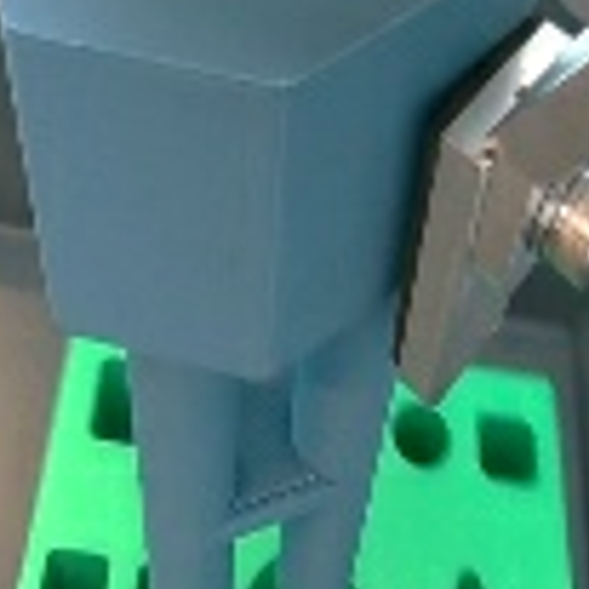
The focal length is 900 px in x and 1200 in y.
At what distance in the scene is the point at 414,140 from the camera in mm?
127

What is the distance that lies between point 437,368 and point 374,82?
0.129 feet

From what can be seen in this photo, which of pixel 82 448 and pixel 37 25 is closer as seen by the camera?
pixel 37 25

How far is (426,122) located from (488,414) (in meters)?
0.31

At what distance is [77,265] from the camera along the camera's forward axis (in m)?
0.13

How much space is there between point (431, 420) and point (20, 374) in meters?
0.21

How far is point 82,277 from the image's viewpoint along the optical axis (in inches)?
5.21

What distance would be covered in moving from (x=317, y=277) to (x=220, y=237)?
0.02 meters

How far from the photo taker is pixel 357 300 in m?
0.14

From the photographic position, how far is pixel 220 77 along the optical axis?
0.351 feet

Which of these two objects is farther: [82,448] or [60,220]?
[82,448]

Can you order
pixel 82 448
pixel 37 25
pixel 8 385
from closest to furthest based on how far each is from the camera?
pixel 37 25, pixel 82 448, pixel 8 385

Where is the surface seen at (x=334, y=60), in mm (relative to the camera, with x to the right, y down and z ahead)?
(5, -21, 109)

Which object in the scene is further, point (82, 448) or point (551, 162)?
point (82, 448)

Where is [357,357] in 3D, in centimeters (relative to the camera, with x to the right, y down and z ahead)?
(1.2, 0.9, 16.8)

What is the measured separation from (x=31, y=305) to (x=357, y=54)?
405 mm

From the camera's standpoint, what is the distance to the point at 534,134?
114mm

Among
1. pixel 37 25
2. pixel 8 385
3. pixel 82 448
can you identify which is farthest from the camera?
pixel 8 385

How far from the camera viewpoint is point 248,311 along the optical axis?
0.423ft

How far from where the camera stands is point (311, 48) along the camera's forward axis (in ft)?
0.36

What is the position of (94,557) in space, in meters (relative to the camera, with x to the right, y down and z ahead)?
(-0.085, 0.084, 0.369)

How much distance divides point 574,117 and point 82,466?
31.3 centimetres

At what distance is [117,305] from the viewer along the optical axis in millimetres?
134
